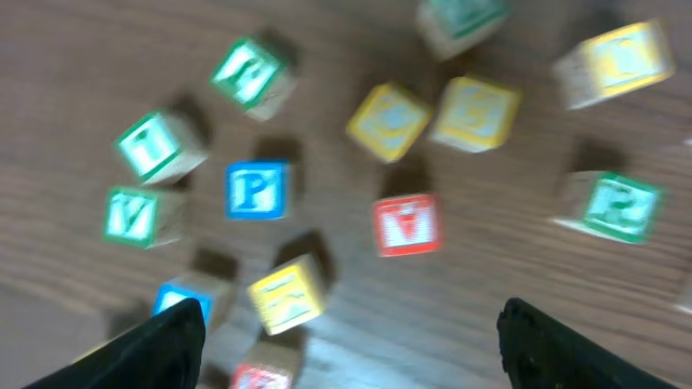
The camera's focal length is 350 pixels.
If the green-topped cube @ 609,201 is your reference, is the yellow-edged cube @ 289,293 up or down in this image?
a: up
b: down
-> b: down
In terms of the image's left and right, which way does the green-topped cube @ 609,201 go to reach the yellow-edged cube @ 289,293?
a: right
b: left
-> b: left
Is the yellow-topped cube @ 390,119 found to the left or right of the green-topped cube @ 609,201 in this wrist-cam image?
a: right
b: left
-> b: left
The yellow-topped cube @ 390,119 stays where it is. Does the green-topped cube @ 609,201 need to move up or down in the image to get there?
a: up
b: down
-> a: up
Would the fingertips end up beyond the yellow-edged cube @ 289,293 if the gripper moved forward exactly 4 centimeters?
a: No
b: Yes
-> a: No
